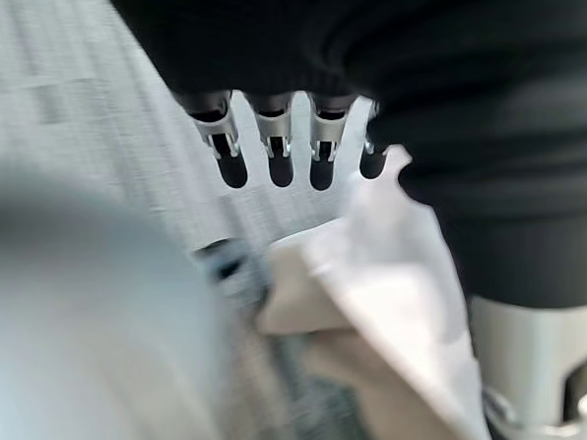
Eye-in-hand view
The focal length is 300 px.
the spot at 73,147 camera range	0.55 metres.
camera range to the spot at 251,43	0.07 metres.
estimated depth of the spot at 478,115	0.05 metres.
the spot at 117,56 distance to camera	0.60 metres.
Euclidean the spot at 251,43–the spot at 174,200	0.56 metres.
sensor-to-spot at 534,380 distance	0.06 metres.
